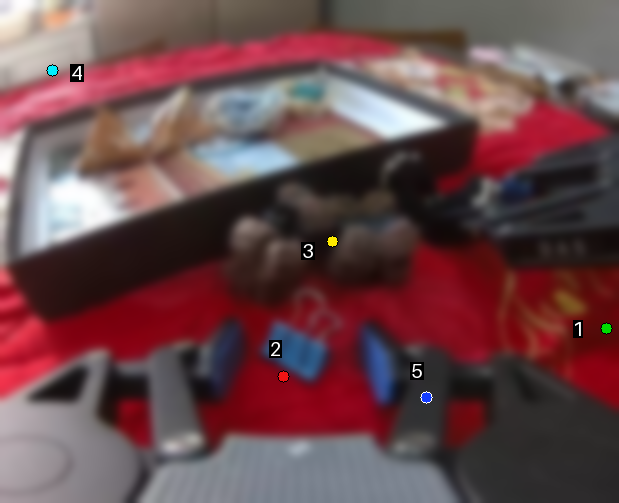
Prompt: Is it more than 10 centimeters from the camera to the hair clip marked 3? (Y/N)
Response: Y

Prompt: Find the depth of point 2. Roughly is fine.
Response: 15 centimeters

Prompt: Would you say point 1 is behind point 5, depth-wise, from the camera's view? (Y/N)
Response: Y

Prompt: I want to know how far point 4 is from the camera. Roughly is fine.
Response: 132 centimeters

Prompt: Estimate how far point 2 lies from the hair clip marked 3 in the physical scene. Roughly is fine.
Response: 7 centimeters

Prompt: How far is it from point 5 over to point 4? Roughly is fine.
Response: 187 centimeters

